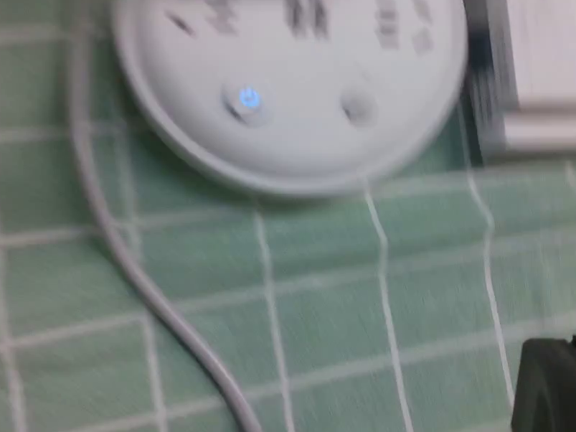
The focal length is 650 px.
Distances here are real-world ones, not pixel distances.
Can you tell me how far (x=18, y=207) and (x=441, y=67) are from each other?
0.173 metres

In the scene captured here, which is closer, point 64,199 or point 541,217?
point 64,199

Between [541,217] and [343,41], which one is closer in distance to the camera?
[343,41]

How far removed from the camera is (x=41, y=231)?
252 mm

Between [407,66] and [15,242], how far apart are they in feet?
0.537

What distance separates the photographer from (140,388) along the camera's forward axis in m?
0.255

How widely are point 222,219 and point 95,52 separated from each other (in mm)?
82

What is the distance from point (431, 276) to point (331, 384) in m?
0.064

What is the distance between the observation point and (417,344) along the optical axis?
0.281 m

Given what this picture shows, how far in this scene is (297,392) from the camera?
0.269m

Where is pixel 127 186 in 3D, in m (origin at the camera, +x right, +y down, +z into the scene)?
(-0.063, -0.012, 0.259)

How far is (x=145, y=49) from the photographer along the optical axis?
0.234 meters

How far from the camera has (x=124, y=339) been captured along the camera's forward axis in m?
0.255

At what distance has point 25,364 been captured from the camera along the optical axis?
0.248 metres

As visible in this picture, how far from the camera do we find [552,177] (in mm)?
299

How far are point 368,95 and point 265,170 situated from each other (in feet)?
0.164

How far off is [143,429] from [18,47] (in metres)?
0.155

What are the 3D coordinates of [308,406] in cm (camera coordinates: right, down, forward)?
(0.8, 8.0, 27.0)

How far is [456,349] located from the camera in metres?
0.286

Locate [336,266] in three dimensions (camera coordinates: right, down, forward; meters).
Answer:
(0.020, 0.021, 0.272)

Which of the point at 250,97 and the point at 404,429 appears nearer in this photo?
the point at 250,97
